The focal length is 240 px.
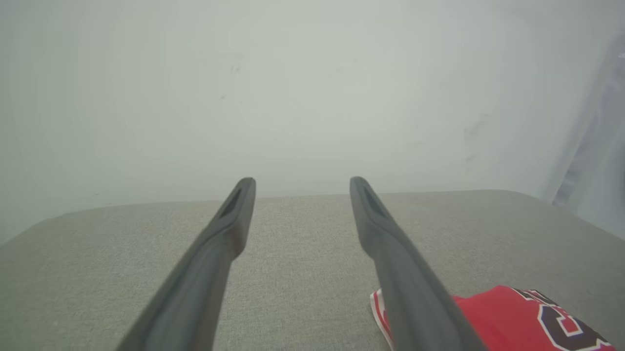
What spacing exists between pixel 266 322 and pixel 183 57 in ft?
1.82

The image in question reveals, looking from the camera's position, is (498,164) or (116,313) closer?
(116,313)

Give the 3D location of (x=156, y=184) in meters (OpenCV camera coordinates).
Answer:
(-0.413, 0.044, 0.622)

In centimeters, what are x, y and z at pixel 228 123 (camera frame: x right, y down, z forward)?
(-21.2, -11.2, 60.1)

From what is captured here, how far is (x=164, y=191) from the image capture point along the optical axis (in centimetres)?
63.4

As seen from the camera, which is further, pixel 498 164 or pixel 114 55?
pixel 498 164

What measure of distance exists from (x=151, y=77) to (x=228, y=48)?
186 millimetres

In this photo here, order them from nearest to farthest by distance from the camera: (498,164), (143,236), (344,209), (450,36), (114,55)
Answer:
(143,236) → (344,209) → (114,55) → (450,36) → (498,164)

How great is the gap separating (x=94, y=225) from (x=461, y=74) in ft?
3.00

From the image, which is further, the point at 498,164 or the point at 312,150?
the point at 498,164

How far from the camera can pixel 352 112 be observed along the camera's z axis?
2.143 feet

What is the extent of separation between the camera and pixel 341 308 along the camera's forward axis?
25.7cm

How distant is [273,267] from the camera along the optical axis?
304mm

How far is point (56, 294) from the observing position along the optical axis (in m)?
0.25

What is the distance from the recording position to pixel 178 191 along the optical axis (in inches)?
25.23

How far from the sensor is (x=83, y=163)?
56.8 cm

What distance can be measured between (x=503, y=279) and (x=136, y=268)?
471 millimetres

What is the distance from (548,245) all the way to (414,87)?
46.7cm

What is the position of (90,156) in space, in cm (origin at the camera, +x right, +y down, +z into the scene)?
(-54.6, -2.8, 56.5)

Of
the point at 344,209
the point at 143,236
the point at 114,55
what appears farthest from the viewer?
the point at 114,55

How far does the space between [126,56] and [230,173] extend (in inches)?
13.78

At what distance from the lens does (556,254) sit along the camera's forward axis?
0.36 meters

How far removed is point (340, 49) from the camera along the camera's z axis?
587 mm
